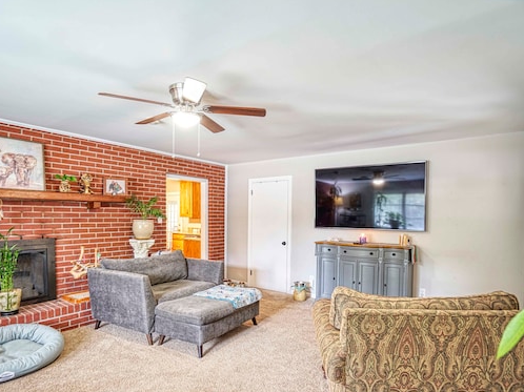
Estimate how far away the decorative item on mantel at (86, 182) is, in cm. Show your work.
Opposite edges: (86, 172), (84, 194)
Actual size ≈ 26.1 cm
Size in pixels = sqrt((86 - 84)^2 + (194 - 172)^2) = 22 px
Focal length ≈ 310 px
Depth = focal length * actual size / size in pixels = 310 * 26.1 / 22 = 367.8 cm
